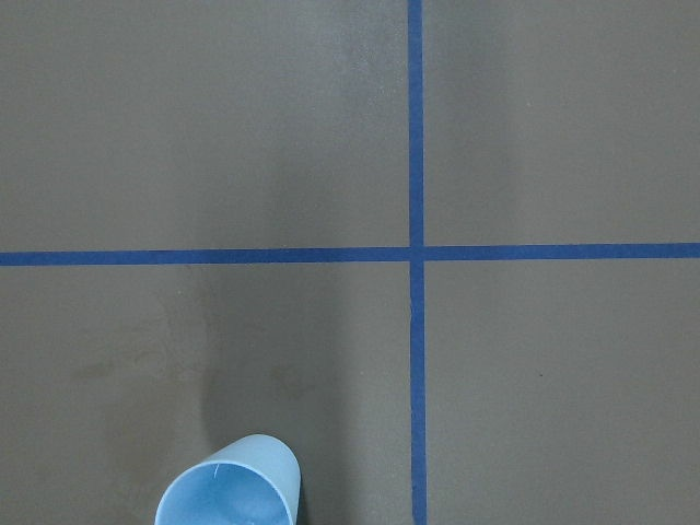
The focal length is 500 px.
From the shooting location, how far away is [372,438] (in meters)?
0.349

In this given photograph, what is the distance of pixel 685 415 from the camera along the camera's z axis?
0.336 meters

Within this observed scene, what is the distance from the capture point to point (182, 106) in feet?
1.188

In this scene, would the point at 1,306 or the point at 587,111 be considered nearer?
the point at 587,111

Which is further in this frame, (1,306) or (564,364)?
(1,306)

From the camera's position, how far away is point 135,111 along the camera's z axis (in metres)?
0.364

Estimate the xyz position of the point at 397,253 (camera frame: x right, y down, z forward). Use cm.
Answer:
(3.3, -0.5, 35.0)

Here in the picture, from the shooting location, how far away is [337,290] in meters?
0.352

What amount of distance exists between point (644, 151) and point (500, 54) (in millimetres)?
118

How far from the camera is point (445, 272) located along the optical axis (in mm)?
348

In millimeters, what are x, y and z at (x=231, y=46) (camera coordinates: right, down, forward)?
(-85, -153, 361)

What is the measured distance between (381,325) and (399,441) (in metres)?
0.081

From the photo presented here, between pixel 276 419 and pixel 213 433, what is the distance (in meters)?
0.046

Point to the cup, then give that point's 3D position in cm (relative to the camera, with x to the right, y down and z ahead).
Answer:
[231,485], at (-8.0, 15.2, 34.1)

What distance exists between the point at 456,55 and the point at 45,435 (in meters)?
0.399

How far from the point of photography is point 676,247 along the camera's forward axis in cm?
33.8

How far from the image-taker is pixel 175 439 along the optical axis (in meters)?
0.358
